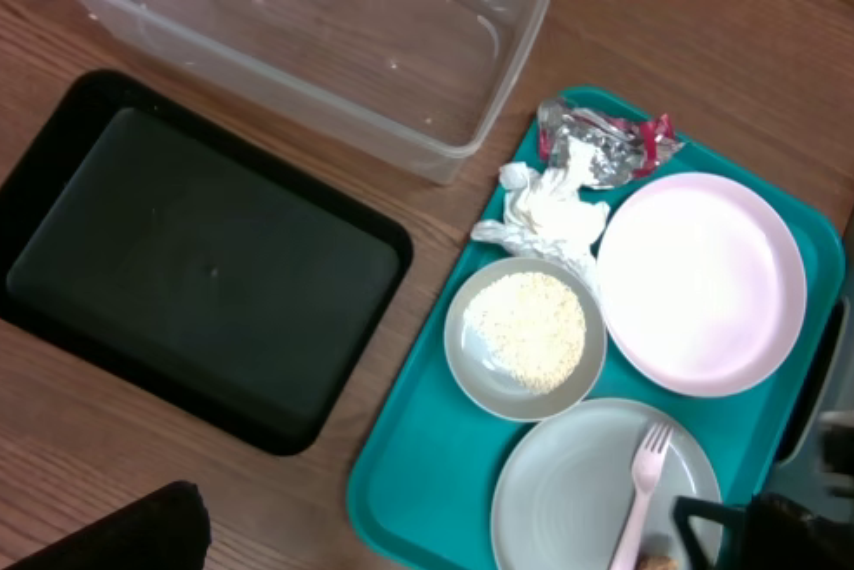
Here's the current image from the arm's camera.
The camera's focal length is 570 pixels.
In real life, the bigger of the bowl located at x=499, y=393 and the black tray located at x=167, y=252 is the black tray.
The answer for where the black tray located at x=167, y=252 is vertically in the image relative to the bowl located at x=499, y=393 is up.
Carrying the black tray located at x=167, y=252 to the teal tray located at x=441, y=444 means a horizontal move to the right in the frame.
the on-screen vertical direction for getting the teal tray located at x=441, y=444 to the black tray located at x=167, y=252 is up
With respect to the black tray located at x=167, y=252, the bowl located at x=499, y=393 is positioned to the right in the frame.
